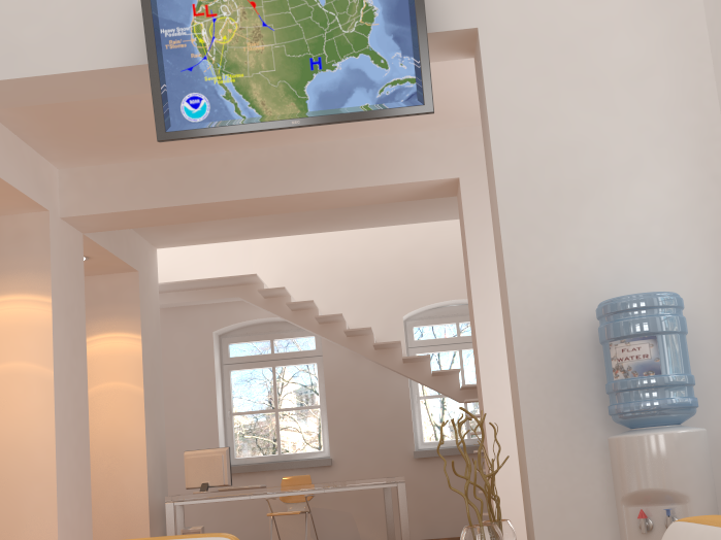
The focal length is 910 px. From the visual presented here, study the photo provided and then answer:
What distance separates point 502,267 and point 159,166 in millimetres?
3673

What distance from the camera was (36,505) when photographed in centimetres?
657

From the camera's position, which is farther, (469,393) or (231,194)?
(469,393)

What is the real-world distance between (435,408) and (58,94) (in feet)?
28.3

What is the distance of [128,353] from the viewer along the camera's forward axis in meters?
9.04

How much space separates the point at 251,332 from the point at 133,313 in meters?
2.40

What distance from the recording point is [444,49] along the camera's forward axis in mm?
4904

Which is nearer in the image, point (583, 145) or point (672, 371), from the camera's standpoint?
point (672, 371)

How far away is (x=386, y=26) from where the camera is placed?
14.9 feet

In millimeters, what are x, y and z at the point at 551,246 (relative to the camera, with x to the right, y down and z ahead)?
(920, -111, 4424)

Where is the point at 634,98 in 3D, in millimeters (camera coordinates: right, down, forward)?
(1349, -842, 4550)

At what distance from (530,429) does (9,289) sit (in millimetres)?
4413

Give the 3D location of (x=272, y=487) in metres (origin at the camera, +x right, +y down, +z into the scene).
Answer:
(-0.82, 2.03, 8.43)

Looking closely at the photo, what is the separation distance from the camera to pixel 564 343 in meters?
4.32

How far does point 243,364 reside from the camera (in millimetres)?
11216

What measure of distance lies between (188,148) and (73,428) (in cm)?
234

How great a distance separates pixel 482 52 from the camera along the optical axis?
465 cm

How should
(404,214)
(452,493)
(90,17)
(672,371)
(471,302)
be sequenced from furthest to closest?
(452,493), (404,214), (471,302), (90,17), (672,371)

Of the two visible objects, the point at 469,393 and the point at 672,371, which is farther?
the point at 469,393

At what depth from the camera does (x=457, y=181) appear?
7.18 m

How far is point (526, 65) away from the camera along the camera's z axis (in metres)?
4.63

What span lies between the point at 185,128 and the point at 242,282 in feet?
18.8

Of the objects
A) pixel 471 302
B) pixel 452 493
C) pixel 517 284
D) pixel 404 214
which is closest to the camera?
pixel 517 284
